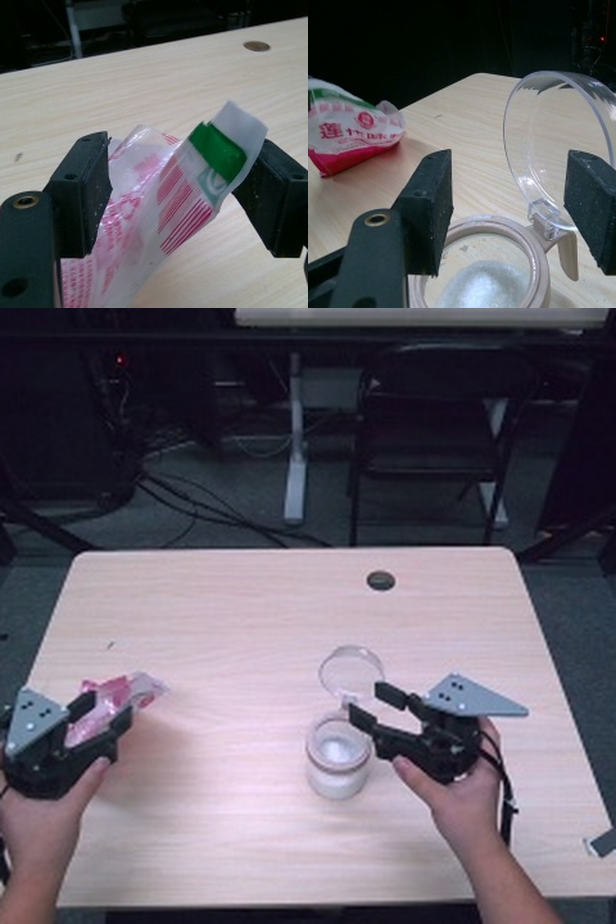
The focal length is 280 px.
[INFO] Euclidean distance the bag at (352, 137) to the jar at (491, 269) (m): 0.27
[INFO] deeper of the jar at (491, 269) and the lid at (567, 129): jar
[INFO] depth reading for the spot at (530, 56) (m): 1.58
[INFO] camera-to-bag at (352, 137) distance (m): 0.37
